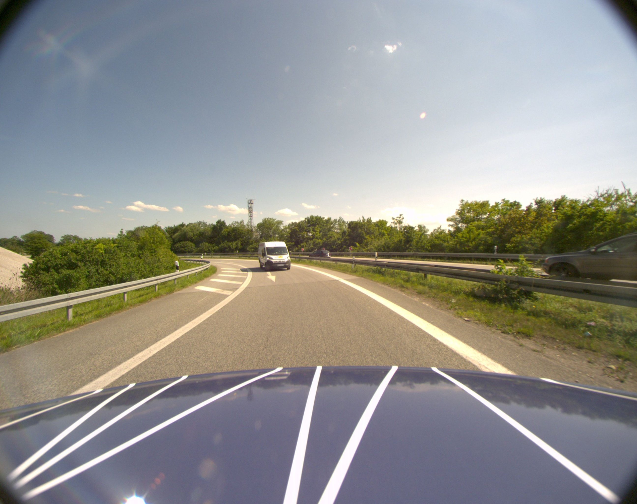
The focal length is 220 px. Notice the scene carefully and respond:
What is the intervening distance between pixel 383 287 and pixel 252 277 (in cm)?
946

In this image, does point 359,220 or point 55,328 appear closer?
point 55,328

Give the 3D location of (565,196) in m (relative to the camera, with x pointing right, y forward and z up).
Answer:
(23.83, 21.65, 5.61)

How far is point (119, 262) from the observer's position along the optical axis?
1551cm

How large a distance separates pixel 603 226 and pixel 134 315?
870 inches

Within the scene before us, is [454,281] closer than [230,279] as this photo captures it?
Yes

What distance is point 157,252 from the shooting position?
706 inches

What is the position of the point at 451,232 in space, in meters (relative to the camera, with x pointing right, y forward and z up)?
(17.27, 29.28, 2.88)

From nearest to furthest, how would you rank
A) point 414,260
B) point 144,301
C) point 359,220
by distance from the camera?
point 144,301 < point 414,260 < point 359,220

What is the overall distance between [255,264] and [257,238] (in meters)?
43.5

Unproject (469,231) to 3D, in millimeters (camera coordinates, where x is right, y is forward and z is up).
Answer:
(14391, 21503, 2198)

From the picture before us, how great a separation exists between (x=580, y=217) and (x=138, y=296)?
2443 cm

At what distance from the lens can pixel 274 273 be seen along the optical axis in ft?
55.6

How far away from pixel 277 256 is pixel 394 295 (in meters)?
12.1

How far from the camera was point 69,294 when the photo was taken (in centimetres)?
1124

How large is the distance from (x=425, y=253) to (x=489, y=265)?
690 cm

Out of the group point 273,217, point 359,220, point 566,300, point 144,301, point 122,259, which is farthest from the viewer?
point 273,217

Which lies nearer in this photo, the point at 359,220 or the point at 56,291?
the point at 56,291

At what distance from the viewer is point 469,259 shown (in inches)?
819

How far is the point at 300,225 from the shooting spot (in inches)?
2317

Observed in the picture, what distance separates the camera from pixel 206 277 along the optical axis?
51.4 ft

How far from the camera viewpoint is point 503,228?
19.0 metres

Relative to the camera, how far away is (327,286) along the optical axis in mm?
10408
